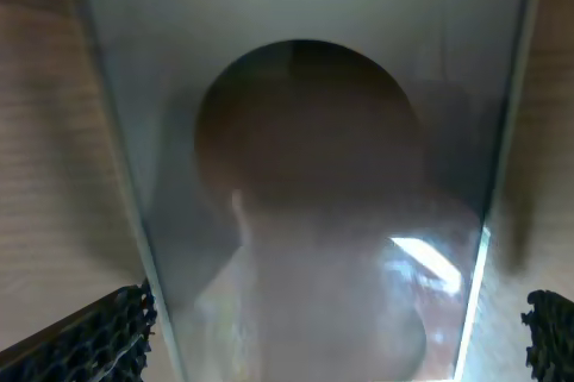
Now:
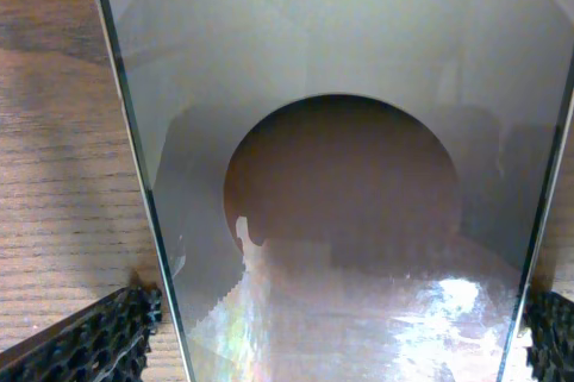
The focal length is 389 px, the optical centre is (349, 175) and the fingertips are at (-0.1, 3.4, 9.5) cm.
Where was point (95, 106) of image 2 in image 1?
[66, 60]
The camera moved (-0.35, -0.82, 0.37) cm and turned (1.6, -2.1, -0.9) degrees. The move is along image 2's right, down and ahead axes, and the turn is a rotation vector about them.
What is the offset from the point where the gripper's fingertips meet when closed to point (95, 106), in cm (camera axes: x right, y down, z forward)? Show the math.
In image 1: (66, 60)
Lens distortion: small
Corrected for the turn = (66, 60) rotated by (-1.6, 2.1, 0.9) degrees = (91, 70)
Shift in y = 70 - 106 = -36 px
Pixels from centre = 70 - 175 = -105 px
Depth = (focal length * move down - pixels from centre * move ahead) / shift = (389 * (-0.82) - (-105) * 0.37) / (-36) = (-318.98 - (-38.85)) / (-36) = -280.13 / (-36) = 7.8 cm
Right of the camera = (x - centre x) * depth / focal length = (95 - 349) * 7.8 / 389 = -5.1 cm
Down from the camera = (y - centre y) * depth / focal length = (106 - 175) * 7.8 / 389 = -1.4 cm
Offset = (right, down, depth) - fingertips = (-5.1, -1.4, 7.8) - (-0.1, 3.4, 9.5) = (-5.0, -4.8, -1.7) cm
Would the fingertips close on that exact spot? no
